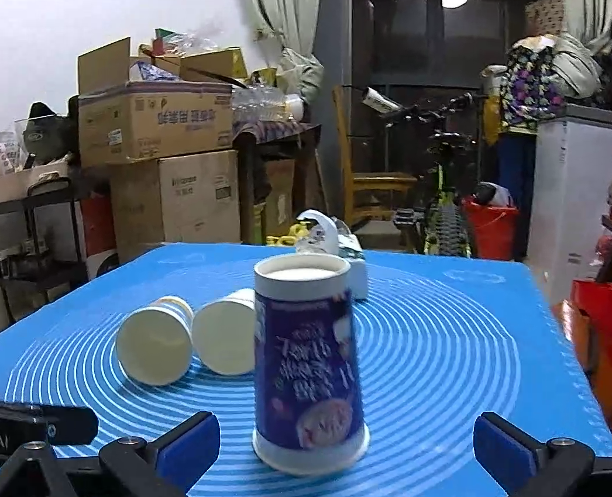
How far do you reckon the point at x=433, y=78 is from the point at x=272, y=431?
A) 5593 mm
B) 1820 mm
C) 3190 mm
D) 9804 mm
C
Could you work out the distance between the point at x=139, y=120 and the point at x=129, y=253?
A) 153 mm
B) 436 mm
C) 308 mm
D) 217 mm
B
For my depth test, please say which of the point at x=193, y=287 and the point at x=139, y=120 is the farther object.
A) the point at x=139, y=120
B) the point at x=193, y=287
A
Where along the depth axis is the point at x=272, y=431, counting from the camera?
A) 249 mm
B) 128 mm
A
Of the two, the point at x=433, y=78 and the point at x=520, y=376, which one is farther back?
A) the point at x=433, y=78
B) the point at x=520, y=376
A
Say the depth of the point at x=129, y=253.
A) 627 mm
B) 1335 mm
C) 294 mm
B
